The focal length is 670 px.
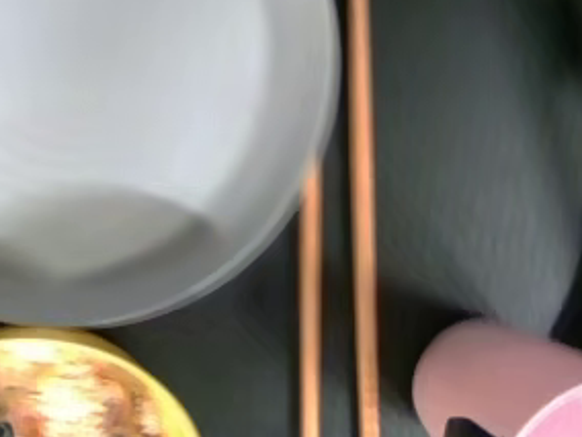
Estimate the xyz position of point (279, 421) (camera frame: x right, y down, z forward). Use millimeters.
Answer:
(-5, 88, 287)

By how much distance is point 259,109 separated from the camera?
0.256 m

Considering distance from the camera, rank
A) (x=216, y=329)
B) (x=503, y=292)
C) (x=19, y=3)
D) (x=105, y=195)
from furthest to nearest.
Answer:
1. (x=503, y=292)
2. (x=216, y=329)
3. (x=105, y=195)
4. (x=19, y=3)

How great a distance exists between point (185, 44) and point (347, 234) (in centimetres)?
10.0

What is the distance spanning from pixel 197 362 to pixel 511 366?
121 millimetres

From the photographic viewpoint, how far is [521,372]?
24.3cm

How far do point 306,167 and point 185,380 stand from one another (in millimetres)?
100

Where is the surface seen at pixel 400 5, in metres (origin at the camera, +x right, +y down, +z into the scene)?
(0.042, -0.083, 0.265)

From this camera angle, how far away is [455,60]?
275mm

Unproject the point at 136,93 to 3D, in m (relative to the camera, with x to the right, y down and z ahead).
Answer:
(-0.058, -0.046, 0.244)

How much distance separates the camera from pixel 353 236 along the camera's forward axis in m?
0.278

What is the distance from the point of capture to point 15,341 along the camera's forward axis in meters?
0.224

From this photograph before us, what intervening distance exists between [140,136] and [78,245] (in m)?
0.048

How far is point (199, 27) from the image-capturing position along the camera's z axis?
244 mm

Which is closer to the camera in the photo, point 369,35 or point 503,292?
point 369,35

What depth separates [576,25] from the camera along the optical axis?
286 mm

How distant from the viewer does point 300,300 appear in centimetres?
27.8

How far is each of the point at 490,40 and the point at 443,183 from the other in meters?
0.061

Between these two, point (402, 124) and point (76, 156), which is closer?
point (76, 156)

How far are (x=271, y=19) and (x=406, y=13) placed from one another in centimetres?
5.5

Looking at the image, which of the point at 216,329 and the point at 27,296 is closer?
the point at 27,296

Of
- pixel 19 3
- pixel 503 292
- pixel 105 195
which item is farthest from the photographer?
pixel 503 292

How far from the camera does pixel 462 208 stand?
0.289 m
